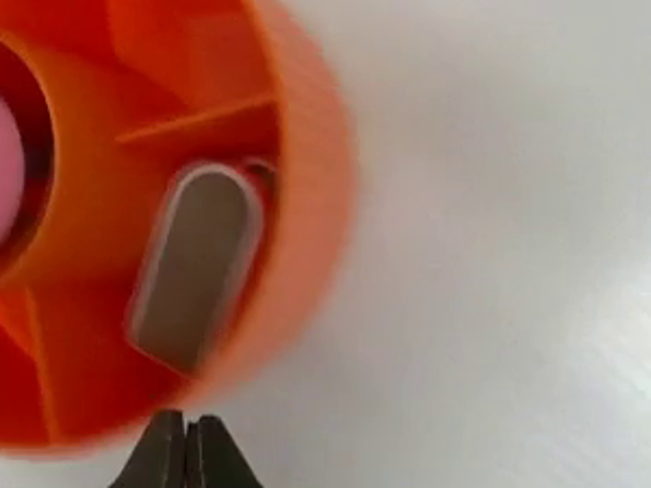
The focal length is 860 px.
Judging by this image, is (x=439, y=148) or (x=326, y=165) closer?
(x=326, y=165)

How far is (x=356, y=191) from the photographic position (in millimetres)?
273

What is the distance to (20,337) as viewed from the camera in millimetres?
254

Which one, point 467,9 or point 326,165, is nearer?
point 326,165

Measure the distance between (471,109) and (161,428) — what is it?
166mm

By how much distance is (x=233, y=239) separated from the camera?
0.707 feet

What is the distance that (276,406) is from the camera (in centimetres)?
28.0

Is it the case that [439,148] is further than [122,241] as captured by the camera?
Yes

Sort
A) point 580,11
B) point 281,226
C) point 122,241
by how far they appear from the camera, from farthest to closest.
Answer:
point 580,11 → point 122,241 → point 281,226

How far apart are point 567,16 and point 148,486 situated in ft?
0.664

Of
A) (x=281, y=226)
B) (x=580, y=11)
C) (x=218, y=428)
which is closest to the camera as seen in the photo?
(x=218, y=428)

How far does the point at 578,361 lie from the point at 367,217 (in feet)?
0.244

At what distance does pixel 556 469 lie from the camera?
0.258 m

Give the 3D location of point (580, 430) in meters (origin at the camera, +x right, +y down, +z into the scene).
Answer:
(0.073, 0.054, 0.256)

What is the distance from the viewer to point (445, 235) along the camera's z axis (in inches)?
10.49

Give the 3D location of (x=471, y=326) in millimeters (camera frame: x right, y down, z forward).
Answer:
(43, 25, 264)

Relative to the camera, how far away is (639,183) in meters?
0.253

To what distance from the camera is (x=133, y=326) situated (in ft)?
0.736

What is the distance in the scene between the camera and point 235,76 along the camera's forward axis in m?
0.273

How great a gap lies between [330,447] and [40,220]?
0.137 metres

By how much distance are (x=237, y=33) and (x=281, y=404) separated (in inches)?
4.71

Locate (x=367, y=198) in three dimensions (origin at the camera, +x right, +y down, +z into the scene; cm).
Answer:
(1.2, -1.4, 27.3)

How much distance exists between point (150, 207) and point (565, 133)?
0.399 ft
